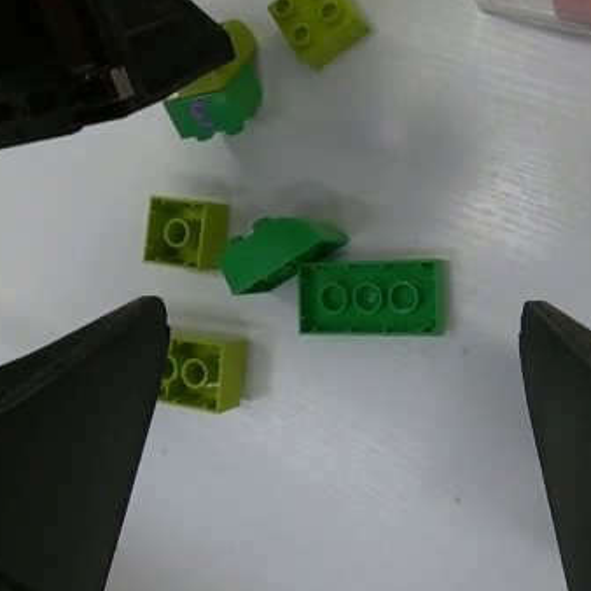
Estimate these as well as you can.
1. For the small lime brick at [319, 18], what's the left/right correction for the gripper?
16 mm to the left
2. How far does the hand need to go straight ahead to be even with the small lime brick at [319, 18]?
179 mm
